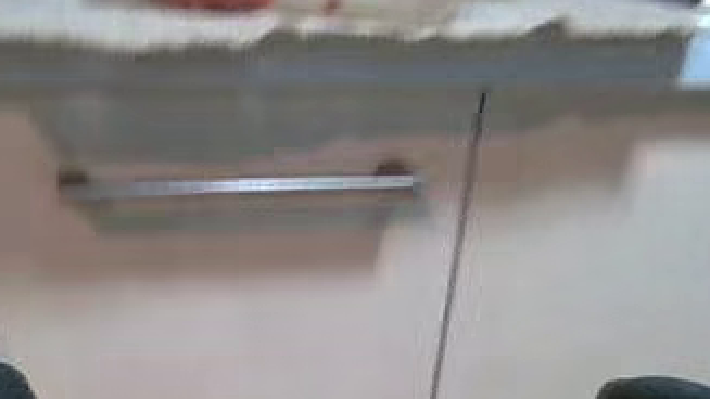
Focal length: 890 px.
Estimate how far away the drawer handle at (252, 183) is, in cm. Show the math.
True size ~ 20.7 cm
Endpoints: (59, 187), (422, 181)
Size in pixels = sqrt((422 - 59)**2 + (187 - 181)**2) = 363 px
Distance = focal length * true size / size in pixels = 890 * 20.7 / 363 = 50.8 cm
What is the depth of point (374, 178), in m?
0.517
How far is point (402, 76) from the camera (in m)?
0.480
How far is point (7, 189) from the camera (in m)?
0.491
